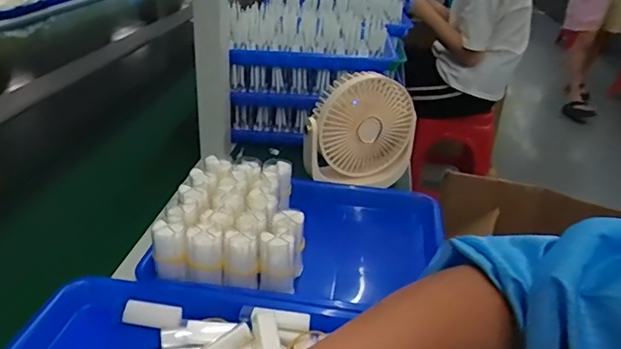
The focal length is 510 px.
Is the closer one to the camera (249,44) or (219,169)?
(219,169)

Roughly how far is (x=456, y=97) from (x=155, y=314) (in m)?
1.56

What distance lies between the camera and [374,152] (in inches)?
30.35

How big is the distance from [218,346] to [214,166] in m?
0.26

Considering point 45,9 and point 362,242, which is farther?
point 45,9

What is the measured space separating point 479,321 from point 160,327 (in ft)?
1.00

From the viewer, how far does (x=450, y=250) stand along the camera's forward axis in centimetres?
38.4

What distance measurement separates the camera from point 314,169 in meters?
0.72

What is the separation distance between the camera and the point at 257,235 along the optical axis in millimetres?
533

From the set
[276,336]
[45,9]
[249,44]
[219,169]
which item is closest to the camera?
[276,336]

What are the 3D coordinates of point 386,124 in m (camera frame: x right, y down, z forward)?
(0.112, -0.074, 0.747)

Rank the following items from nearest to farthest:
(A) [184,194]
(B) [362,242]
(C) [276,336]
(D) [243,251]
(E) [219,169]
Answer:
(C) [276,336], (D) [243,251], (A) [184,194], (E) [219,169], (B) [362,242]

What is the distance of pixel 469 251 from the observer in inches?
14.49

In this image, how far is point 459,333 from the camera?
13.03 inches

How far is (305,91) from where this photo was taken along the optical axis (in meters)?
0.85

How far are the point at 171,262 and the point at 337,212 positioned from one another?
26.8 cm

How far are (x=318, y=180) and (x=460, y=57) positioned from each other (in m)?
1.22

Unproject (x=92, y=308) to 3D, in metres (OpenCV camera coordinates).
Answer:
(-0.215, 0.131, 0.502)

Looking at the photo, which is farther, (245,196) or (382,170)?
(382,170)

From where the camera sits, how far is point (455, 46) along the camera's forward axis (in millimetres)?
1718

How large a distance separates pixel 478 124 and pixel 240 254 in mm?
1532

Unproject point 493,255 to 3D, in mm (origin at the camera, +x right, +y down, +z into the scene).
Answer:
(126, 56, 351)

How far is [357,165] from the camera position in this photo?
0.77m
